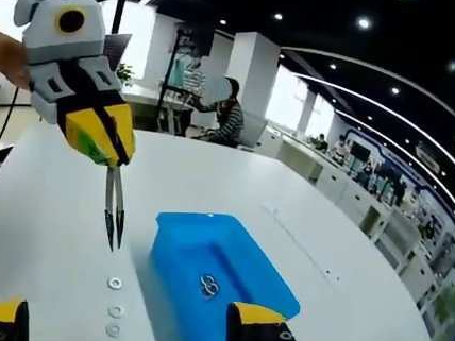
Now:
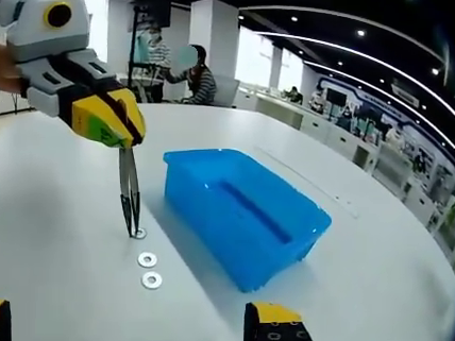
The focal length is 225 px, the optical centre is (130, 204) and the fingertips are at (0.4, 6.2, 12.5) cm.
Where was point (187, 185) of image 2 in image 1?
[173, 248]
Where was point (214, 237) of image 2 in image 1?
[181, 305]
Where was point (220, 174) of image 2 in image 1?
[209, 238]
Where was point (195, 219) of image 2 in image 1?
[170, 283]
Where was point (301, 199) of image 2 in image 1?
[278, 282]
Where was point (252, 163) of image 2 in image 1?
[242, 232]
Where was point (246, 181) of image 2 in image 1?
[233, 249]
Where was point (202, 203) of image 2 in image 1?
[182, 269]
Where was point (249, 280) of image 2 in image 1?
out of view
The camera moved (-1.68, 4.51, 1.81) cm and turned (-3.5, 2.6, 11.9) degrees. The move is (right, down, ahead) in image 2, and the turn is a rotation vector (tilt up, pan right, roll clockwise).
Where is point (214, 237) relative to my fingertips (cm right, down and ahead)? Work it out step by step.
Same point in image 1: (181, 305)
Lens distortion: too large to triangulate
Depth ≈ 18.8 cm
Right of the camera ≈ 7.4 cm
Down from the camera ≈ 2.9 cm
Offset = (right, down, depth) − fingertips = (7.4, 2.9, 18.8) − (0.4, 6.2, 12.5) = (7.0, -3.3, 6.3) cm
Between the fingers? no
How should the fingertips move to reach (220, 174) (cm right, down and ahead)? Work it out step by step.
Same point in image 1: (209, 238)
Lens distortion: small
Without the rotation = (209, 238) rotated by (3.5, -2.6, -11.9) degrees = (201, 208)
Disparity in y = 208 − 174 = 34 px
Pixels from centre = 208 − 204 = 4 px
Depth = (focal length × move down − pixels from centre × move ahead) ÷ disparity = (225 × 4.51 − 4 × 1.81) ÷ 34 = (1014.75 − 7.24) ÷ 34 = 1007.51 ÷ 34 = 29.6 cm
Right of the camera ≈ 12.7 cm
Down from the camera ≈ -4.1 cm
Offset = (right, down, depth) − fingertips = (12.7, -4.1, 29.6) − (0.4, 6.2, 12.5) = (12.3, -10.3, 17.1) cm
Between the fingers? no
